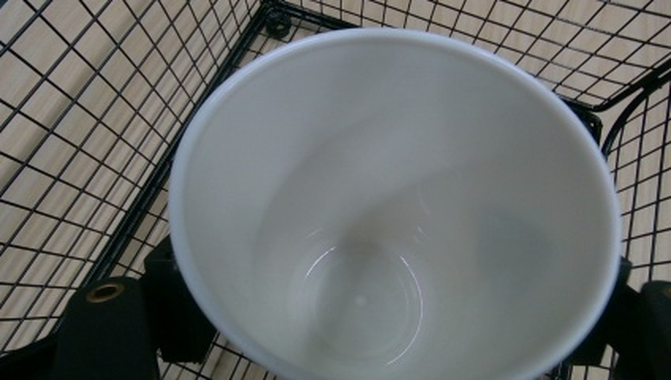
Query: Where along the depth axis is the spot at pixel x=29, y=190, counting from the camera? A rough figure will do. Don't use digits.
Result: Seventeen centimetres.
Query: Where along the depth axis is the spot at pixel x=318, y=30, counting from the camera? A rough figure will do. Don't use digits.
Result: Twenty-one centimetres.
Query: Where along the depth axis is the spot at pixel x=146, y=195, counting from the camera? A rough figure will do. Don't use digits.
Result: Seventeen centimetres.
